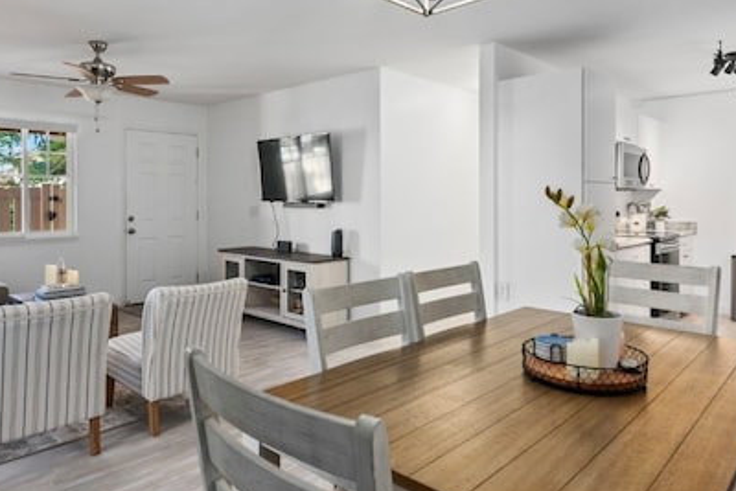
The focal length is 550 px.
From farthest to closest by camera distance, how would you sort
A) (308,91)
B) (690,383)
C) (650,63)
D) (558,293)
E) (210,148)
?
(210,148)
(308,91)
(650,63)
(558,293)
(690,383)

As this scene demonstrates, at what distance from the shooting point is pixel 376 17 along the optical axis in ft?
11.3

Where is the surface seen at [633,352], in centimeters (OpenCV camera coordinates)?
(79, 31, 171)

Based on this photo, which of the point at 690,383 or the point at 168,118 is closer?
the point at 690,383

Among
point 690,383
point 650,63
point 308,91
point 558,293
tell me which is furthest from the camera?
point 308,91

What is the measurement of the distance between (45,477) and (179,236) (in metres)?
4.43

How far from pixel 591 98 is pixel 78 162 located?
509cm

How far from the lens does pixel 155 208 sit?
6441 millimetres

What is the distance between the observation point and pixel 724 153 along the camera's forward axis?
19.4 ft

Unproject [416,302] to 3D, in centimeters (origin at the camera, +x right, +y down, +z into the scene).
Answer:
(17, 20, 200)

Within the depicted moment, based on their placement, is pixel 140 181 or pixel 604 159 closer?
pixel 604 159

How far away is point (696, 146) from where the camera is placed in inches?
240

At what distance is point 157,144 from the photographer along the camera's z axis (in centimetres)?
639

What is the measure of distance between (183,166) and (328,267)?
278 centimetres

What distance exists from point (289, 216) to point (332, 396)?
462cm

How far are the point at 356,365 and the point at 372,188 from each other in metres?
3.53

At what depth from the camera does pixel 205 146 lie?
689cm

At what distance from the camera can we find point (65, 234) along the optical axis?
18.7ft

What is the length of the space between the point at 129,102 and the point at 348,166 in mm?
2794

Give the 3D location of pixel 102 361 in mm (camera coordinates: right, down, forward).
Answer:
(-1293, 554, 2649)

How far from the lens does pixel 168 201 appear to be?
6556 millimetres

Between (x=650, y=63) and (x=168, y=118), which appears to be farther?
(x=168, y=118)

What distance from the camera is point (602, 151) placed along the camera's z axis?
13.2 ft
